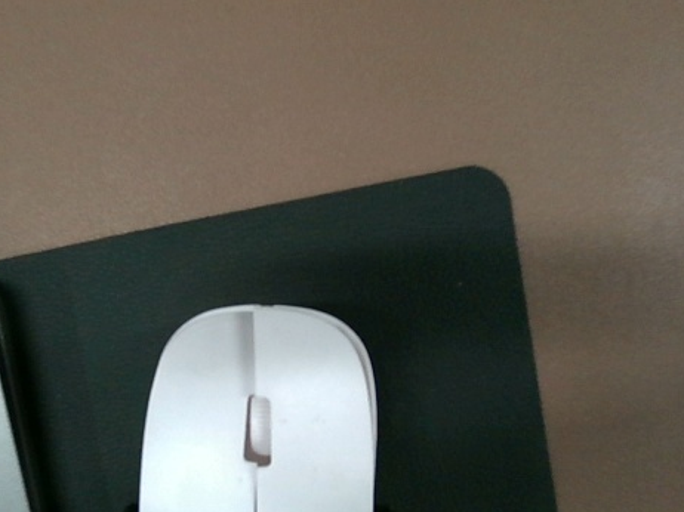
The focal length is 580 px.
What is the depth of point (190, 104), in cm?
16.6
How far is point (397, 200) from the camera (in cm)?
16.5
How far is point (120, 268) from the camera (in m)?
0.170
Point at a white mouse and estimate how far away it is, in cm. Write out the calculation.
Position in the image: (258, 441)
Edges: (139, 494), (373, 494)
Apparent size = 373 - 139 = 234 px
Real size ≈ 5.4 cm
Depth = focal length * real size / apparent size = 580 * 5.4 / 234 = 13.4 cm
